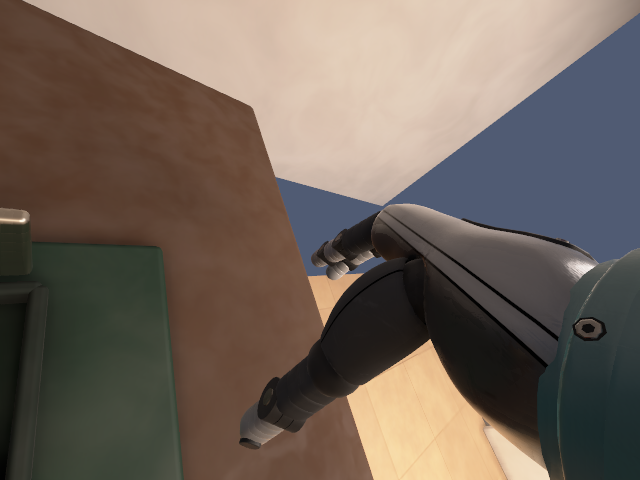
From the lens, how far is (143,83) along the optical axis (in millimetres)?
334

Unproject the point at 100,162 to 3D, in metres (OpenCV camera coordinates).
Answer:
(-0.206, -0.073, 0.247)

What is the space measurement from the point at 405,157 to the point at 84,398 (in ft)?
7.446

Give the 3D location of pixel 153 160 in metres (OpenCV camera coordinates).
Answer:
(-0.180, -0.086, 0.285)

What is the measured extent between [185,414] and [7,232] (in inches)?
6.15

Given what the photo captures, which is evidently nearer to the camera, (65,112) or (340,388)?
(340,388)

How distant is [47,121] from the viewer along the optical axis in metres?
0.235

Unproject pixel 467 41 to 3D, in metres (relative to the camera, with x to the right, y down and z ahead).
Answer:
(0.770, -1.036, 1.377)

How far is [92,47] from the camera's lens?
0.311 m

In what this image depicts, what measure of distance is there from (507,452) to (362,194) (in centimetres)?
213.2

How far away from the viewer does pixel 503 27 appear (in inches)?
54.04

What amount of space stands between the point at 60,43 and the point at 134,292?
0.302 m

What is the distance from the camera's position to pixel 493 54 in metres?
1.505

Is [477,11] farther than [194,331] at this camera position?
Yes

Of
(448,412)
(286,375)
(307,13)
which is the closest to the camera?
(286,375)

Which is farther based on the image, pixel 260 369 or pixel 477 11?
pixel 477 11

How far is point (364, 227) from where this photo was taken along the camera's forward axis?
14.8 cm

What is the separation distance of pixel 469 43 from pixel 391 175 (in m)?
1.038

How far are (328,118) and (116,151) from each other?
1.428 metres

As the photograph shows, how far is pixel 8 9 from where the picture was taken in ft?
0.875

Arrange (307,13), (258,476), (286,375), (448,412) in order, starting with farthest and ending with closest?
(448,412) > (307,13) > (258,476) > (286,375)

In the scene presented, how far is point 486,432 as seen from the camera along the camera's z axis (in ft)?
6.053

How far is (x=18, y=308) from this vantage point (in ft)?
0.511
